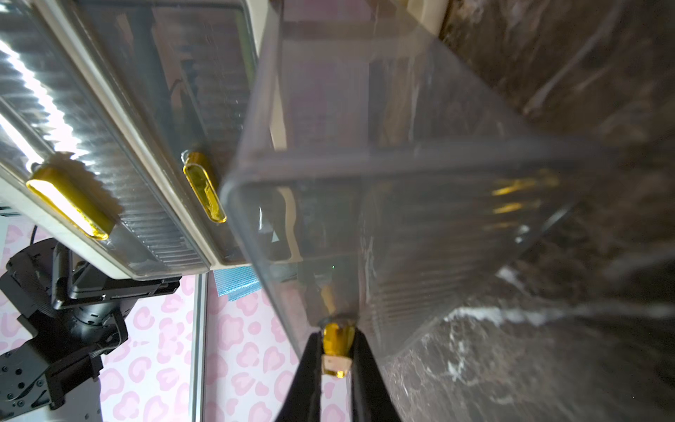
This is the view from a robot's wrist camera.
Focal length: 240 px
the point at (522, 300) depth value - 0.083 meters
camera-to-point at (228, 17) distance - 0.096 meters
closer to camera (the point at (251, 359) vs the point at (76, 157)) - The point at (76, 157)
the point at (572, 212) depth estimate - 0.065 meters
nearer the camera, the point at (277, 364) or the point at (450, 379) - The point at (450, 379)
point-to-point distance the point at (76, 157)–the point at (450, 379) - 0.234 meters
